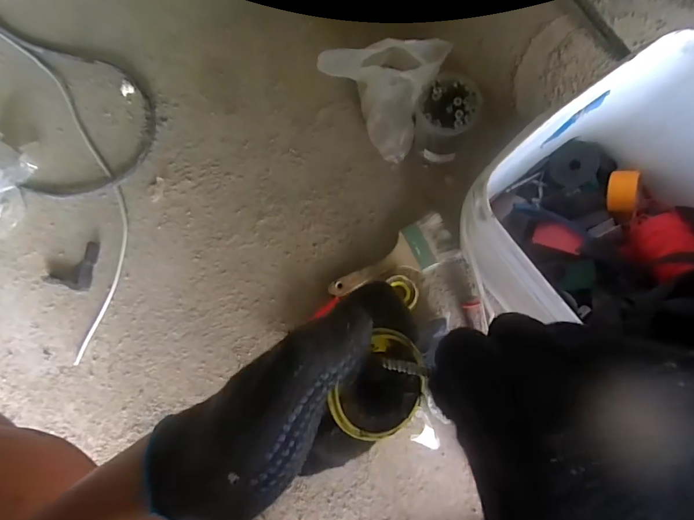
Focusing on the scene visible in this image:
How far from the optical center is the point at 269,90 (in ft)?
2.191

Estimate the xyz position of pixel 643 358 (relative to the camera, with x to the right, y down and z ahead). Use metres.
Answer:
(0.108, 0.036, 0.152)

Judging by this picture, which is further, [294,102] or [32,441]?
[294,102]

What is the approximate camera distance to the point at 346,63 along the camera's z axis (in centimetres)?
50.5

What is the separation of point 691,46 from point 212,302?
0.646 meters

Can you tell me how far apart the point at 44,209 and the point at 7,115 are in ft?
0.577

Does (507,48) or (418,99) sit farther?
(507,48)

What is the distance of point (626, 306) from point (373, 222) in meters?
0.345

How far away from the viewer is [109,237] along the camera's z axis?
0.677 m

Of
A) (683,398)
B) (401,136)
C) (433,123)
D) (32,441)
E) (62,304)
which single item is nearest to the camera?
(683,398)

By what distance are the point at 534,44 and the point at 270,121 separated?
418 millimetres

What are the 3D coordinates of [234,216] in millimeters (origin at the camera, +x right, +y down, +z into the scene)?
(-178, -69, 666)

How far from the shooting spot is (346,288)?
0.632 m

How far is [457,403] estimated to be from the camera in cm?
19.1

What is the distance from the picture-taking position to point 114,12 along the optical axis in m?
0.725

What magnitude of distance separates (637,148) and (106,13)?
853 millimetres

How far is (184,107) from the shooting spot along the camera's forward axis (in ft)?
2.251

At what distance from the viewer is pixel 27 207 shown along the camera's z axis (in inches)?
27.18

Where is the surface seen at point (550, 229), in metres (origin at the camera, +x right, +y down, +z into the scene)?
(0.263, -0.040, 0.541)

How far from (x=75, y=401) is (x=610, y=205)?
0.827 m

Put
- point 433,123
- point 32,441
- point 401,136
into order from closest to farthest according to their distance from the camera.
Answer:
point 32,441
point 433,123
point 401,136

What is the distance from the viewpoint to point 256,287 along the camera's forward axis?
0.653 meters

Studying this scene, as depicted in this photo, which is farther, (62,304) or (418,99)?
(62,304)
